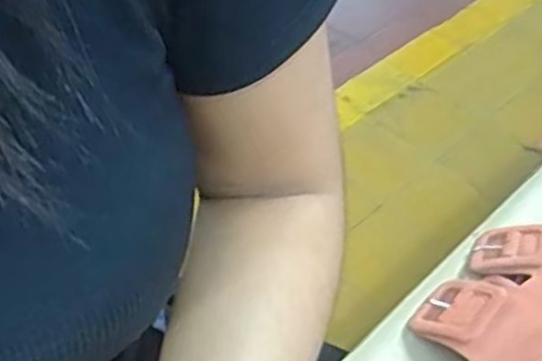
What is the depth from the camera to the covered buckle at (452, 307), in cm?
44.8
